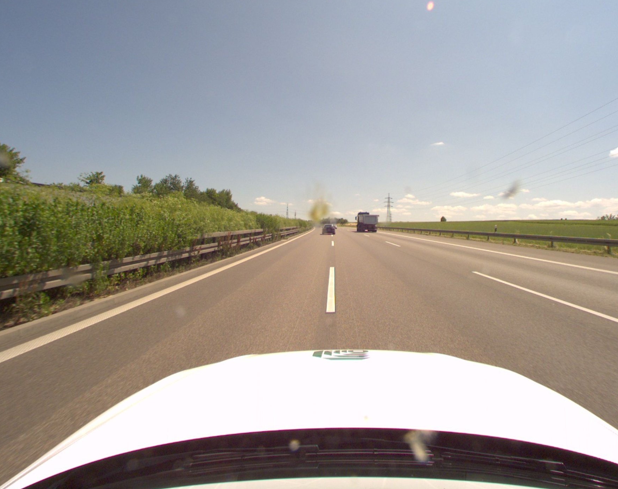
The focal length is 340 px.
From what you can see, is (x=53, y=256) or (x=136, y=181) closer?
(x=53, y=256)

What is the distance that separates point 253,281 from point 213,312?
332 centimetres

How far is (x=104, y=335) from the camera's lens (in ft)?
17.4

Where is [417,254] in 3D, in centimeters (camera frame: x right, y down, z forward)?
(544, 48, 1661)

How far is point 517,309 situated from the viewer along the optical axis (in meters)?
5.79

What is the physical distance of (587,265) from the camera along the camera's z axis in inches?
449

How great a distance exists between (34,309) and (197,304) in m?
2.70

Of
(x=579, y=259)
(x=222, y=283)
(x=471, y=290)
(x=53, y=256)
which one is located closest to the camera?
(x=53, y=256)

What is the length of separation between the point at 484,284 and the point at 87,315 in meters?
8.47

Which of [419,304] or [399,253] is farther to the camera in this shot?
[399,253]

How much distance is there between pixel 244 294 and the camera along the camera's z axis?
7.91 meters

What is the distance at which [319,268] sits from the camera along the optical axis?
39.5ft

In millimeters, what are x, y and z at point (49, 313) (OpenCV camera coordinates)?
(-4091, 1060, 5881)

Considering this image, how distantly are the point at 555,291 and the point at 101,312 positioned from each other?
929 centimetres

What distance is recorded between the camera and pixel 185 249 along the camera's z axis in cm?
1118

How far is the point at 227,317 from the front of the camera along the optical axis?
19.6 ft

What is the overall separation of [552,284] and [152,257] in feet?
33.9

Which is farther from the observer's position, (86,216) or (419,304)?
(86,216)

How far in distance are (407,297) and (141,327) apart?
15.9 ft

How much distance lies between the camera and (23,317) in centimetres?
587

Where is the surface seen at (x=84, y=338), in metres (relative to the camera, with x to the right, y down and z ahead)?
(-3.11, 1.28, 5.15)

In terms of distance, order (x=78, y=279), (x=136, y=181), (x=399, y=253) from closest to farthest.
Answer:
(x=78, y=279) < (x=399, y=253) < (x=136, y=181)

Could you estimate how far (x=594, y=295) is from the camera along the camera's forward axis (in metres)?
6.76
